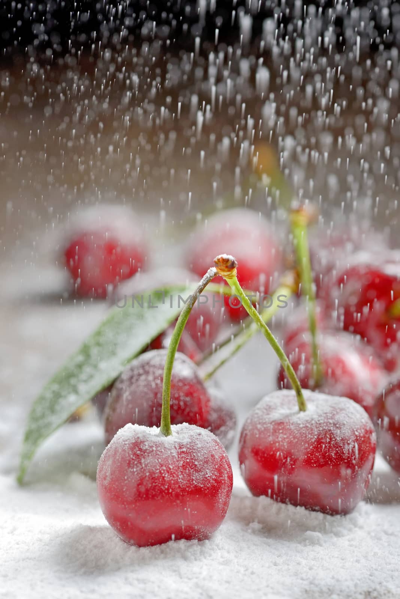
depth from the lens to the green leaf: 21 cm.
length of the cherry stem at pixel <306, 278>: 4 cm.
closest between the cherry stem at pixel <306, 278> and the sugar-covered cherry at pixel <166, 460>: The sugar-covered cherry.
